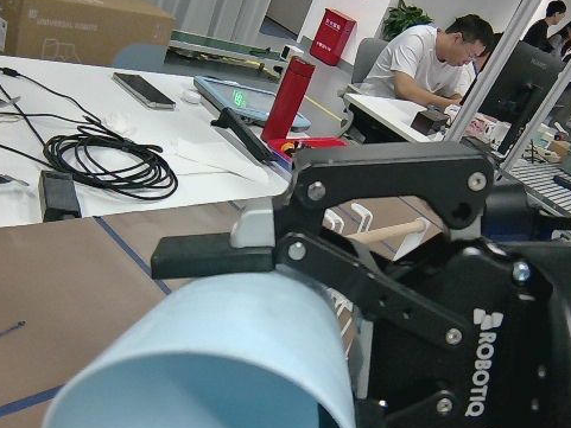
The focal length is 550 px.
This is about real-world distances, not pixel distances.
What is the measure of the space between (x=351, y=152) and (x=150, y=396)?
0.304ft

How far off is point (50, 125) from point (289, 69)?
0.545 m

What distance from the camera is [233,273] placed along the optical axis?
16.2 centimetres

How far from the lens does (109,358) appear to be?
122mm

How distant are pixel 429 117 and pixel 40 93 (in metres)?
1.438

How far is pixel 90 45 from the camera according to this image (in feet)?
9.534

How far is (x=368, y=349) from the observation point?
6.82 inches

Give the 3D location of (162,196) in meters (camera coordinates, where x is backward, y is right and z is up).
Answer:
(-0.987, -0.217, 0.031)

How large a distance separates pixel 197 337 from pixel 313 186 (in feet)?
0.192

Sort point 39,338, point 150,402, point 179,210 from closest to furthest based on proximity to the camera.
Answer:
point 150,402, point 39,338, point 179,210

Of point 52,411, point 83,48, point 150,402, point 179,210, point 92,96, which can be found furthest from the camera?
point 83,48

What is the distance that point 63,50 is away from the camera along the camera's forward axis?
9.216 feet

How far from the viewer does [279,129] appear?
138.6 cm

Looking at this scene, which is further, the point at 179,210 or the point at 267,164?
the point at 267,164

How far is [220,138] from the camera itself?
131.8 cm

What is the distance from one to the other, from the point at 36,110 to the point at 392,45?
1948 millimetres

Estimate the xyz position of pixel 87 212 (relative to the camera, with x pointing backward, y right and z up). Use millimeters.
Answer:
(-862, -303, 1)

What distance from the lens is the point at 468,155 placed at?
0.160 metres

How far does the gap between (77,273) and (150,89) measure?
837 millimetres

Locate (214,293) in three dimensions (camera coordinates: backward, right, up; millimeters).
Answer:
(-145, -19, -21)

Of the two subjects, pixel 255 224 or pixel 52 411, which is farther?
pixel 255 224

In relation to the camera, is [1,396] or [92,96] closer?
[1,396]

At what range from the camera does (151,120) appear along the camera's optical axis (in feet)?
4.101
